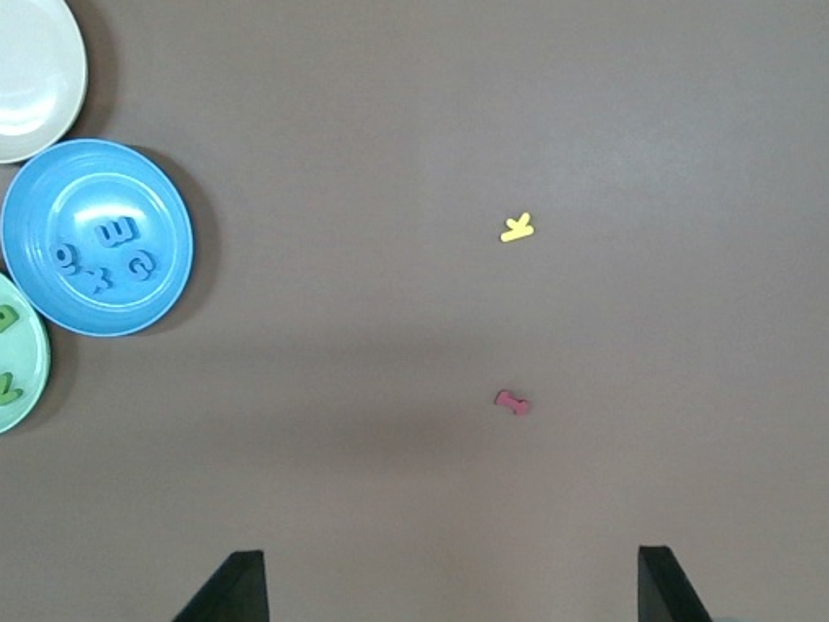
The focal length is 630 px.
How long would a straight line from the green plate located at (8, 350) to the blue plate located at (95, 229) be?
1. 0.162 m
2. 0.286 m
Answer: 1
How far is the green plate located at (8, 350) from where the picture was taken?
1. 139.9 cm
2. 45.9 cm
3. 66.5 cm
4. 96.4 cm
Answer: 3
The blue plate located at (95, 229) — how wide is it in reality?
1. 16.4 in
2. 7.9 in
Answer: 2
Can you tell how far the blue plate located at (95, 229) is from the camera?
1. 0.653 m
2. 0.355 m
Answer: 1
